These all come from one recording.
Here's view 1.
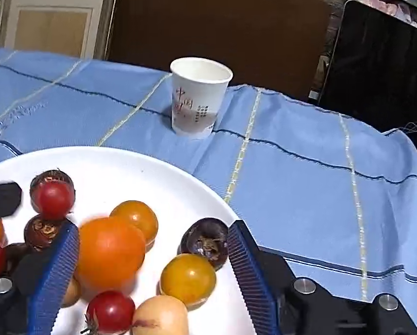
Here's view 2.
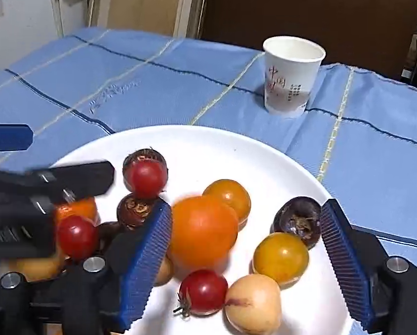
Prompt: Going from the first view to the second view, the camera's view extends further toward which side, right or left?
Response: left

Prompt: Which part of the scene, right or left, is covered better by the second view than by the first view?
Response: left

